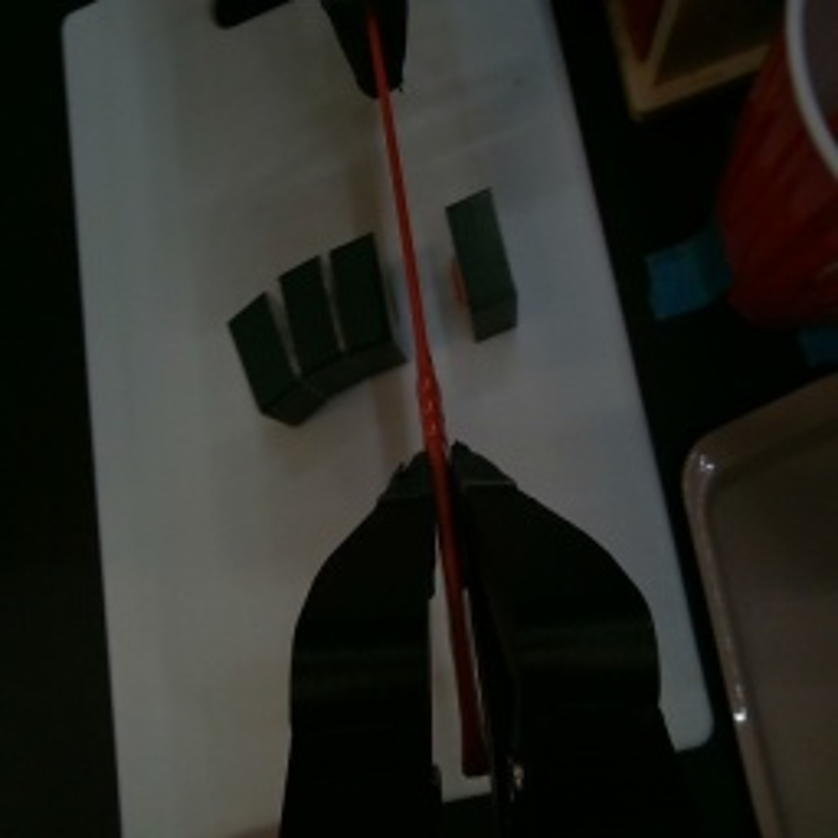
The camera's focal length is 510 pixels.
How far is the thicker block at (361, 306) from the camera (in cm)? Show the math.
Actual size ≈ 1.9 cm
Edge pixels: (339, 312), (384, 301)
Size in pixels = sqrt((384 - 339)^2 + (312 - 301)^2) = 46 px
Distance from the camera = focal length * actual size / size in pixels = 510 * 1.9 / 46 = 21.1 cm
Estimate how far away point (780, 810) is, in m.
0.203
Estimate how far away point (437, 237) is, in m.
0.257
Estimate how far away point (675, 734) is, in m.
0.213
